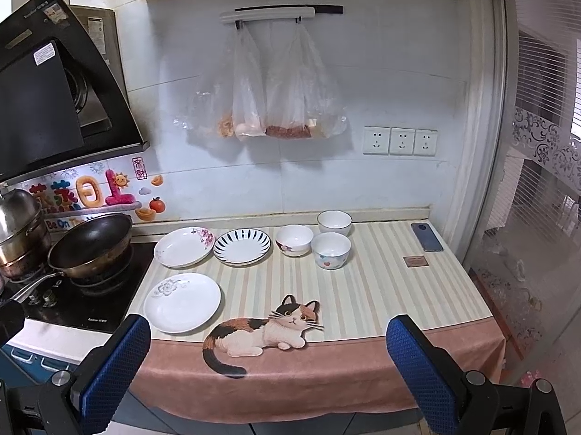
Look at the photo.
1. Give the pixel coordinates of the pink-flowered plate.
[183, 248]
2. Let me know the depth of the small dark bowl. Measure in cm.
I can't spot any small dark bowl.
